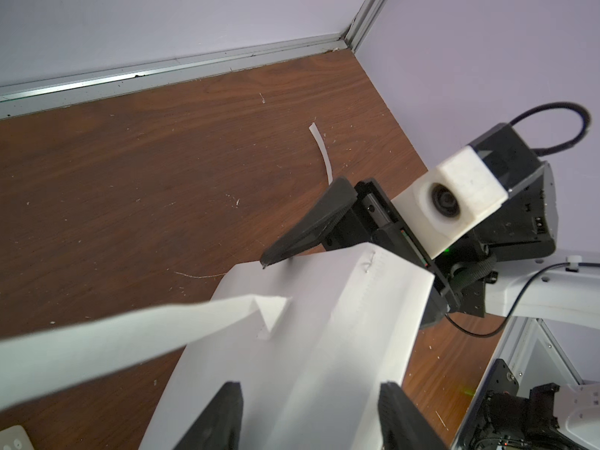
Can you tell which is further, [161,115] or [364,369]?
[161,115]

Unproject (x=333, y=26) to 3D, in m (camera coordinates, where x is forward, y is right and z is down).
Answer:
(0.591, 0.076, -0.413)

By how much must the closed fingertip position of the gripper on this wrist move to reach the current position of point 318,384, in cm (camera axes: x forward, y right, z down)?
(0.6, 0.3, 0.3)

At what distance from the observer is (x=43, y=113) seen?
0.33 meters

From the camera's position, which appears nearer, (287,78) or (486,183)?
(486,183)

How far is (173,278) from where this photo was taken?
32.2 centimetres

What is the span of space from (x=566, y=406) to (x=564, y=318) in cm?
25.1

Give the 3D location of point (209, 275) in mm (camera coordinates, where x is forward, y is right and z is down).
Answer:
(337, -120, 65)

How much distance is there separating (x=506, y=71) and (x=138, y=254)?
2.164 ft

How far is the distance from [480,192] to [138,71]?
46.9 centimetres

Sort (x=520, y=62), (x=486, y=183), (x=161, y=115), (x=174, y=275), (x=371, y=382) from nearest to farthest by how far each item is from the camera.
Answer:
(x=371, y=382), (x=486, y=183), (x=174, y=275), (x=161, y=115), (x=520, y=62)

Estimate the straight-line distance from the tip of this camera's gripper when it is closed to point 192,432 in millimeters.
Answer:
42

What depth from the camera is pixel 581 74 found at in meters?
0.39

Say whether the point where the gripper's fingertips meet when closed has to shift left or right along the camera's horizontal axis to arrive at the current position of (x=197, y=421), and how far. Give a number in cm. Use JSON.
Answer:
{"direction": "left", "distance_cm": 3.4}

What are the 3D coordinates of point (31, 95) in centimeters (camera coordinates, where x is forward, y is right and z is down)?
(33.6, -33.0, -14.9)

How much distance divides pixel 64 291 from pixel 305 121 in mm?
429

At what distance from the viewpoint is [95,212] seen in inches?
12.43

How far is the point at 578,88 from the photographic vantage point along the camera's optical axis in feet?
1.31

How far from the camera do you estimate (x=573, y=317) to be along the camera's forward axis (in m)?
0.21

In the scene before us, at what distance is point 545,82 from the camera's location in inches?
16.82

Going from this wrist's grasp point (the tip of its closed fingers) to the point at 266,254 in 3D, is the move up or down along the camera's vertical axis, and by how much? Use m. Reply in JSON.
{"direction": "up", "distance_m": 0.039}

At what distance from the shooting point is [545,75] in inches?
16.71

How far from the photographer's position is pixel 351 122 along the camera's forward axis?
0.56 metres

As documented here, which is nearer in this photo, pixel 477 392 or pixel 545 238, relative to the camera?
pixel 545 238

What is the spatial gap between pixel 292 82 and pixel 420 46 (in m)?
0.29

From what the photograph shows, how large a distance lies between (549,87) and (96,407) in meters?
0.76

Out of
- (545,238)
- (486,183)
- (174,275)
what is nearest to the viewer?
(486,183)
